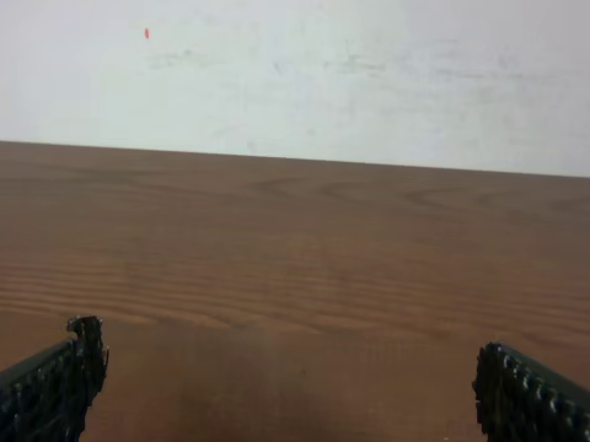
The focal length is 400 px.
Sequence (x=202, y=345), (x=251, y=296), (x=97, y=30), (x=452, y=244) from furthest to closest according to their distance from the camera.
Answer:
(x=97, y=30) → (x=452, y=244) → (x=251, y=296) → (x=202, y=345)

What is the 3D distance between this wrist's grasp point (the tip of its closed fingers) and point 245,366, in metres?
0.207

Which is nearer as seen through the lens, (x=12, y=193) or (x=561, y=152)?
(x=12, y=193)

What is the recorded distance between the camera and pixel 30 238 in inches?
15.62

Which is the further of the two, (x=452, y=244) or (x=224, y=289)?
(x=452, y=244)

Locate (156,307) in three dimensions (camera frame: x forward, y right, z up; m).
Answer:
(0.330, -0.115, -0.072)

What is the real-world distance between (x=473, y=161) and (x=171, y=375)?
1.725 feet

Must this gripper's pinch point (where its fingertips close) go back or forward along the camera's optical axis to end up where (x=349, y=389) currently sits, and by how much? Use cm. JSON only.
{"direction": "forward", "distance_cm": 18.2}

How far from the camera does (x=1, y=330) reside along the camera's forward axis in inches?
11.77

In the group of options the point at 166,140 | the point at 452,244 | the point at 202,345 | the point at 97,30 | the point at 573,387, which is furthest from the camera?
the point at 166,140

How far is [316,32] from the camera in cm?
51.8

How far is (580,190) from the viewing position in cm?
57.7

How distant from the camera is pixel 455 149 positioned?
598mm

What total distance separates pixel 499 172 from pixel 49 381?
65.5 centimetres

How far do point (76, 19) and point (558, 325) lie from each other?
0.645 metres

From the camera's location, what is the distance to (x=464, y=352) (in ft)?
1.022

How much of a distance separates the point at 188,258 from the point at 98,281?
8.2 cm

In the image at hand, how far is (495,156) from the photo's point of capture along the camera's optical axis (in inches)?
23.77

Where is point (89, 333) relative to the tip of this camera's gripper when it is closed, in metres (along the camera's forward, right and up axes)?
(0.000, -0.048, 0.007)

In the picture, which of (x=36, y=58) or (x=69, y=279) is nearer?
(x=69, y=279)

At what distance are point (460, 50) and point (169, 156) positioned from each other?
42.8 cm

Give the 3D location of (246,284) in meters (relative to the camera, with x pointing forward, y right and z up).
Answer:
(0.363, -0.044, -0.057)

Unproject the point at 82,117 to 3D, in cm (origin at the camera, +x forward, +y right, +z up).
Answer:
(57.9, -31.1, 15.2)

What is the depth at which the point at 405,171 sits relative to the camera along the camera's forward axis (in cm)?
59.6

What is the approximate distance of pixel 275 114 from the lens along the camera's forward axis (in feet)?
1.884

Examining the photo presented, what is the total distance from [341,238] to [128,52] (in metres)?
0.383

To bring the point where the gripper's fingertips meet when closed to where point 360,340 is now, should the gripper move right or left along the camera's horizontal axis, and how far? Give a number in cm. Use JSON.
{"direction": "right", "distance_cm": 5.4}
